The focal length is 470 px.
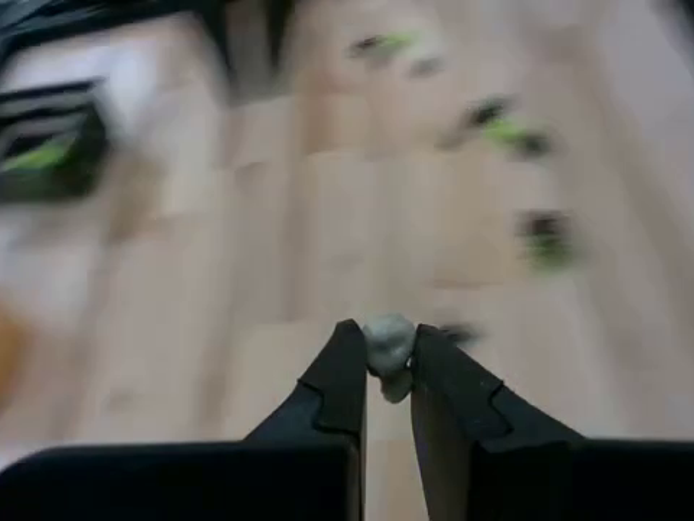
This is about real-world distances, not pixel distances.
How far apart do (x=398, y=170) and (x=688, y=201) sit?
0.196 meters

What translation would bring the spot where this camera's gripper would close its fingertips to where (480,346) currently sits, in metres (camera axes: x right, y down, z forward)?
(0.070, 0.032, 0.171)

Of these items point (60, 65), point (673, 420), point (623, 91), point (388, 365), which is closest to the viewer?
point (388, 365)

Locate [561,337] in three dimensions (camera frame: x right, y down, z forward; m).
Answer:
(0.126, 0.045, 0.274)

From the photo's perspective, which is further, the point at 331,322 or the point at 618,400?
the point at 331,322

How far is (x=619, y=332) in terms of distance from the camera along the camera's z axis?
0.880ft

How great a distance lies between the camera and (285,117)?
0.429m

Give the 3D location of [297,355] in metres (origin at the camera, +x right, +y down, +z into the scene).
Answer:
(-0.032, 0.061, 0.302)

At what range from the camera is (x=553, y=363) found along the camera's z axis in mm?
267

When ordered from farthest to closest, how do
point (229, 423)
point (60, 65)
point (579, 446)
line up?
point (60, 65)
point (229, 423)
point (579, 446)

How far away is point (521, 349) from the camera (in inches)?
10.82

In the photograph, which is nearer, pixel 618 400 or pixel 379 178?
pixel 618 400

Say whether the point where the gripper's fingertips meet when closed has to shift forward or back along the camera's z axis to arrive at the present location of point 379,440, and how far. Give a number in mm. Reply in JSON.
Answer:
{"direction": "forward", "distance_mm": 155}

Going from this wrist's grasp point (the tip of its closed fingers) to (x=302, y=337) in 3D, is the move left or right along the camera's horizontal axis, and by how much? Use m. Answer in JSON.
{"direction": "left", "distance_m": 0.039}

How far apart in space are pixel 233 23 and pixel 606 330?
0.847 ft

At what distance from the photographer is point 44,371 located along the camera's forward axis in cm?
33.5

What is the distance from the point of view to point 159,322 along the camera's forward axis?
0.337 meters

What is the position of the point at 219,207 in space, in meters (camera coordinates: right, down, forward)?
(-0.106, -0.043, 0.386)

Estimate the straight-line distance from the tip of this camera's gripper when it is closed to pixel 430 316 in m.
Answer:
0.194

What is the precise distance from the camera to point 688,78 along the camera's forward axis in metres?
0.357

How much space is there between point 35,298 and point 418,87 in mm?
366

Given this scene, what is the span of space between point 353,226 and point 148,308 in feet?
0.538

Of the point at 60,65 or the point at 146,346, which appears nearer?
the point at 146,346

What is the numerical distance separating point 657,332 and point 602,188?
10.7 cm

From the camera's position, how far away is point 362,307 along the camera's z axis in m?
0.311

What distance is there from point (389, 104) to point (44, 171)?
11.67 inches

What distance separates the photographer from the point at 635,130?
1.121ft
